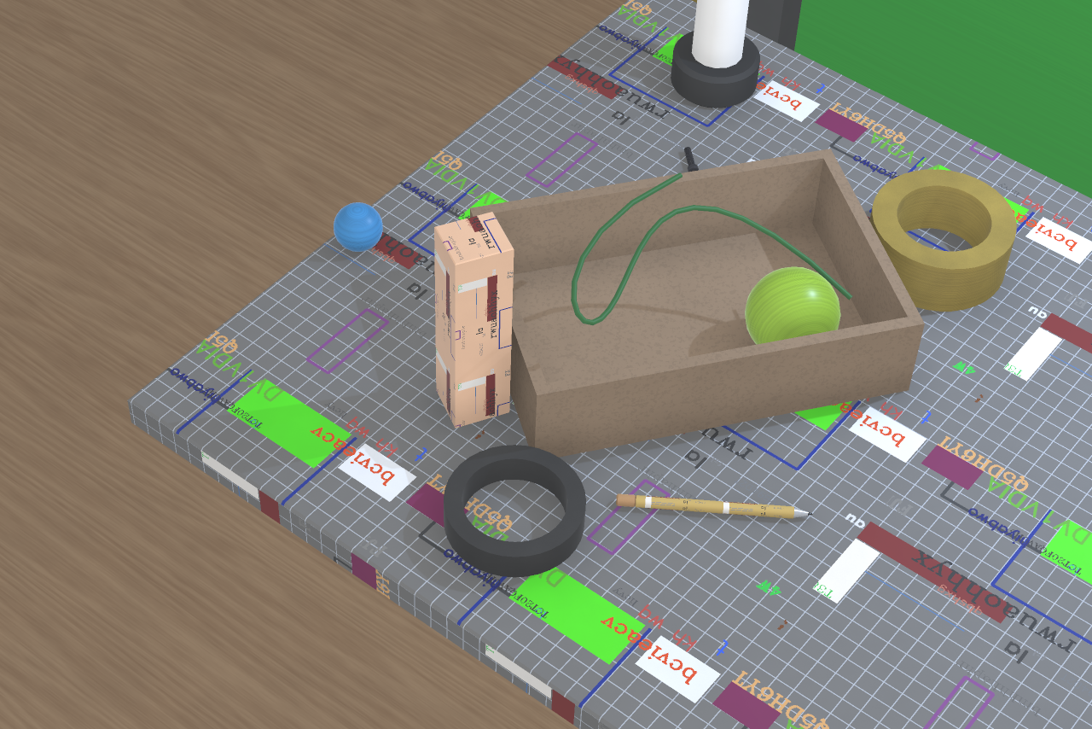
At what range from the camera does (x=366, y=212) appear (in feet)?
5.458

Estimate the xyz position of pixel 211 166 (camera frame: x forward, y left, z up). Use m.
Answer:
(3.041, 0.491, 0.291)

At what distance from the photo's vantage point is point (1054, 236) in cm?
172.6

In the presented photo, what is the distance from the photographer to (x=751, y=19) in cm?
299.2

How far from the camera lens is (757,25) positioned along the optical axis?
2.991m

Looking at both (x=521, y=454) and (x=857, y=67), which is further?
(x=857, y=67)

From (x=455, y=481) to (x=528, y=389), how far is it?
0.086m

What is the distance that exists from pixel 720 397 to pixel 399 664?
3.359 feet

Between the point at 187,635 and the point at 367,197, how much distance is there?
2.584 ft

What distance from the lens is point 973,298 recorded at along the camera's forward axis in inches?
65.32

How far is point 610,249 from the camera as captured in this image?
1.681 metres

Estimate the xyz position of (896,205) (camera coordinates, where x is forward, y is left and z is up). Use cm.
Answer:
(167.5, -28.2, 12.8)

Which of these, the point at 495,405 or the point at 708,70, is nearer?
the point at 495,405

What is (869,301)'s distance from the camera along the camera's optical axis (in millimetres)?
1626

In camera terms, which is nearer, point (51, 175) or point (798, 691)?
point (798, 691)

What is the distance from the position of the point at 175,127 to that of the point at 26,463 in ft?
2.164

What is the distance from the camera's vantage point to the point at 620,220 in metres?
1.660
